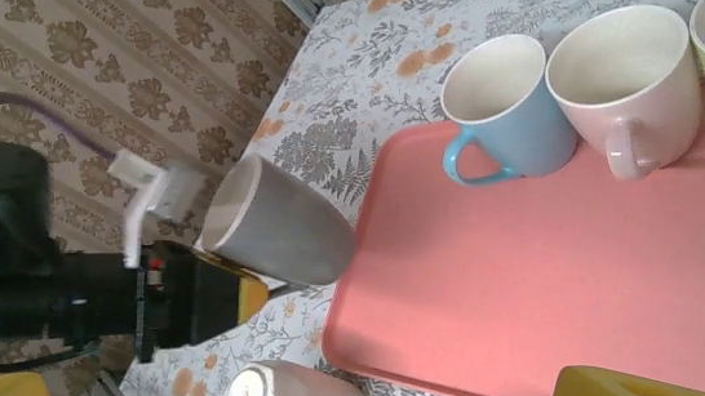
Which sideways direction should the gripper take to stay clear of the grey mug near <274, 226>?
right
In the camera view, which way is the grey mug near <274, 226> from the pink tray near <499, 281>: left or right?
left
